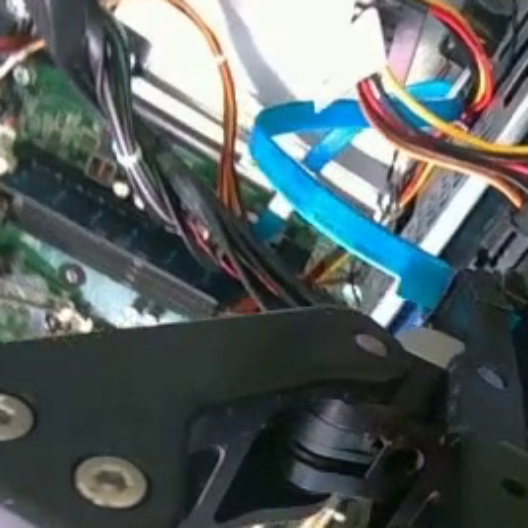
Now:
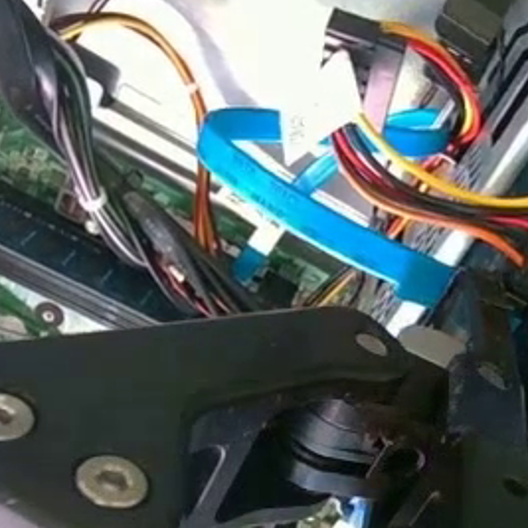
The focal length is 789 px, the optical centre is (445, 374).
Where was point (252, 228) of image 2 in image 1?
[271, 194]
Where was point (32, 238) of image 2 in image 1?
[62, 197]
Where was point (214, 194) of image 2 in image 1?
[237, 163]
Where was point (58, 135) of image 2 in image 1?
[100, 94]
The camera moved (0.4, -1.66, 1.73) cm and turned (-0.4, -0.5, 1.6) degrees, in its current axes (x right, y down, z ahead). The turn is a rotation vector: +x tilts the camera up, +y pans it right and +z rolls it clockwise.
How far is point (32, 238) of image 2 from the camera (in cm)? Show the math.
Match in image 1: (62, 197)
Lens distortion: small
With the camera's turn undone = (62, 197) rotated by (0.4, 0.5, -1.6) degrees = (65, 203)
Parallax in y = 203 - 238 = -35 px
Pixels from centre = 203 - 374 = -171 px
Depth = (focal length * move down - pixels from centre * move ahead) / parallax = (789 * (-1.66) - (-171) * 1.73) / (-35) = (-1309.74 - (-295.83)) / (-35) = -1013.91 / (-35) = 29.0 cm
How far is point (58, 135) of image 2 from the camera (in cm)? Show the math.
Match in image 1: (100, 94)
Lens distortion: small
With the camera's turn undone = (100, 94) rotated by (0.4, 0.5, -1.6) degrees = (100, 99)
Parallax in x = 100 - 58 = 42 px
Pixels from centre = 100 - 445 = -345 px
Depth = (focal length * move right - pixels from centre * move ahead) / parallax = (789 * 0.4 - (-345) * 1.73) / 42 = (315.6 - (-596.85)) / 42 = 912.45 / 42 = 21.7 cm
